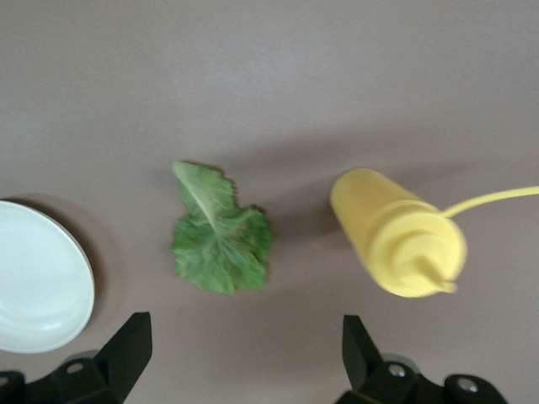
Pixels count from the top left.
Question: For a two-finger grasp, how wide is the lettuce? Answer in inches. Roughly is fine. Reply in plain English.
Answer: The true width of the lettuce is 4 inches.

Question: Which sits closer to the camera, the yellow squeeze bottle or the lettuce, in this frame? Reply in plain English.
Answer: In the depth comparison of the yellow squeeze bottle and the lettuce, the closer one is the yellow squeeze bottle.

